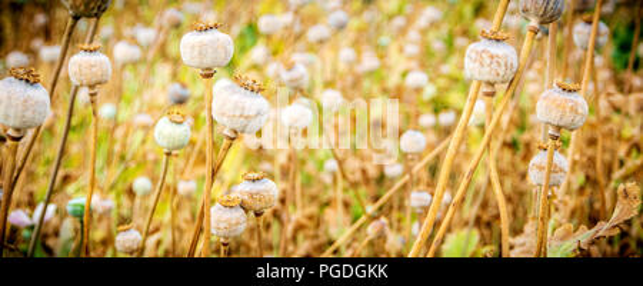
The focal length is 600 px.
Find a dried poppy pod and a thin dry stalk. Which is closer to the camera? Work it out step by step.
Dried poppy pod: pixel (240, 106), depth: about 40.8 cm
Thin dry stalk: pixel (60, 150), depth: about 50.5 cm
Comparison: 40.8 < 50.5
Closer to the camera: dried poppy pod
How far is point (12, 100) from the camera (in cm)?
40.1
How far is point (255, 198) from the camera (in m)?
0.447
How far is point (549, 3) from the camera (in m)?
0.408
